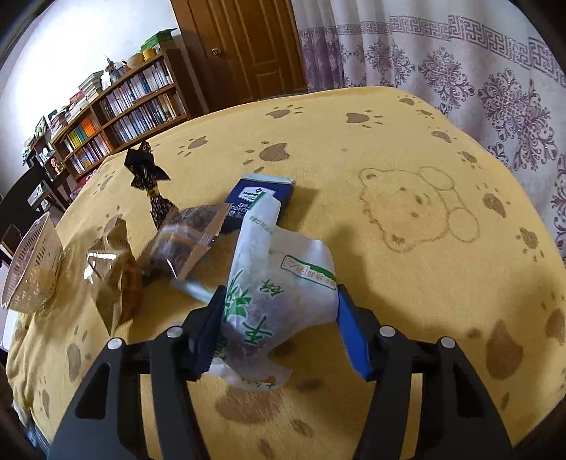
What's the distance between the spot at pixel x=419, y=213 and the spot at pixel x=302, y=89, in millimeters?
1591 millimeters.

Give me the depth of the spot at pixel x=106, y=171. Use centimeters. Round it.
37 centimeters.

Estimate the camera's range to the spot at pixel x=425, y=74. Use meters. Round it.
0.34 meters.

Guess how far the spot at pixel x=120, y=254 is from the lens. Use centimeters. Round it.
12 centimeters.

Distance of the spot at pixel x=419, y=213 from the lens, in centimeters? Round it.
15 centimeters.

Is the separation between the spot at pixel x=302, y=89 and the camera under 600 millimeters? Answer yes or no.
No.

